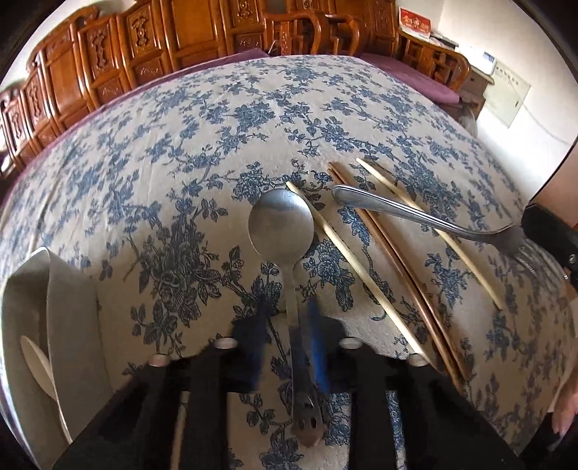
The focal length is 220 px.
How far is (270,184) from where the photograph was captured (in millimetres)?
173

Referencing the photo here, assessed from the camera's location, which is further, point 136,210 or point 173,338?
point 136,210

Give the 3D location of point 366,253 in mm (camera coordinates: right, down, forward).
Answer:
(53, 5, 146)

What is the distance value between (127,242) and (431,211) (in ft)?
0.85

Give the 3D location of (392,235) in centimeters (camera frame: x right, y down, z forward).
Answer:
(7.8, -0.8, 15.3)

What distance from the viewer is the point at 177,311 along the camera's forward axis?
0.12 m

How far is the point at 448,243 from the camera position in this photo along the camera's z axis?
149 mm

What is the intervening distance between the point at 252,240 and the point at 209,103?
0.23m

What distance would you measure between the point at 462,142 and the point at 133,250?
1.416ft

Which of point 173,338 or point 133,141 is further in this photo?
point 133,141

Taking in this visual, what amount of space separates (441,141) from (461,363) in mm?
268

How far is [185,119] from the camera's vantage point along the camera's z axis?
23.1 centimetres

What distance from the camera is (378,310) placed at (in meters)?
0.13

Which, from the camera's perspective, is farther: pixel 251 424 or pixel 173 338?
pixel 173 338

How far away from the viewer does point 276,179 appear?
0.576 feet

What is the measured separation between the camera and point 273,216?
14.6cm

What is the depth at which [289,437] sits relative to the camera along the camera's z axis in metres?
0.09

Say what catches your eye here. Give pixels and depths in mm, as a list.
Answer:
- spoon (281, 224): 145 mm
- pale chopstick (349, 258): 142 mm
